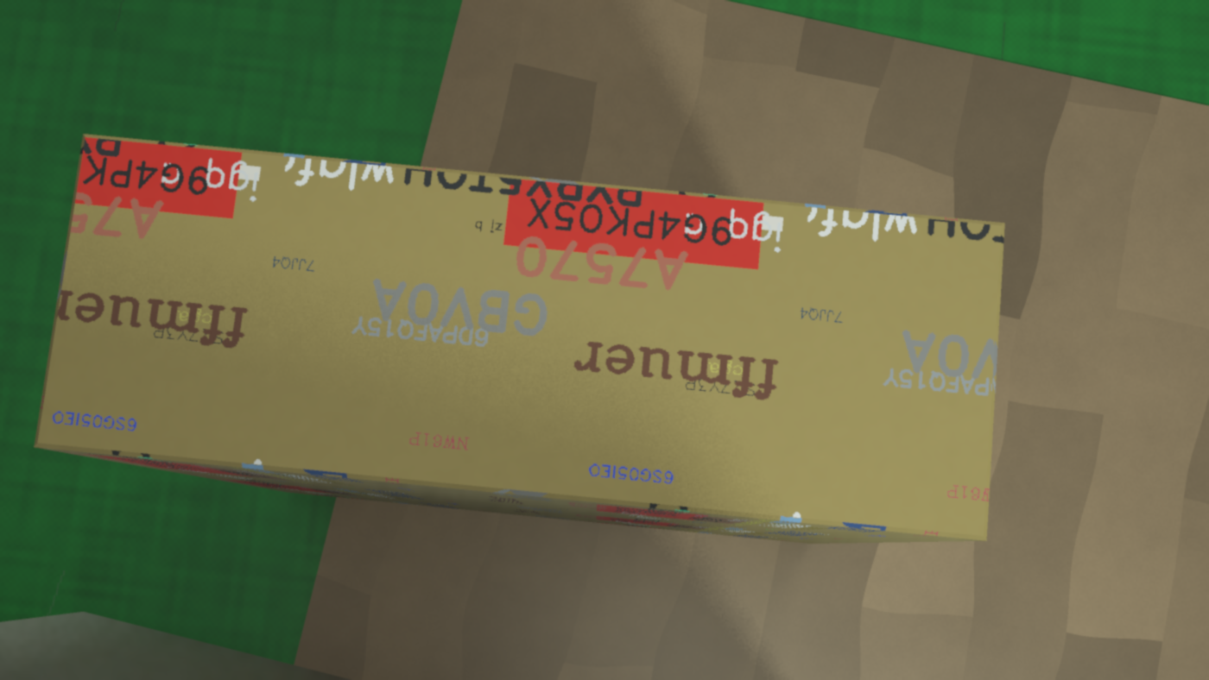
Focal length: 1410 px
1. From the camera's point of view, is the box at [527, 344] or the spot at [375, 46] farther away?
spot at [375, 46]
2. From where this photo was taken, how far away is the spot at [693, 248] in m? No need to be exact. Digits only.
0.26
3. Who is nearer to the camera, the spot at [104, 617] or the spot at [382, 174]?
spot at [382, 174]
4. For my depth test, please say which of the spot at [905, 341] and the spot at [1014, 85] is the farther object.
spot at [1014, 85]
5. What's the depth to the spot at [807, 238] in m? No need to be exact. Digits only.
0.26
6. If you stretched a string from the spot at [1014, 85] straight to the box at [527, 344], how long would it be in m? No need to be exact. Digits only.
0.29
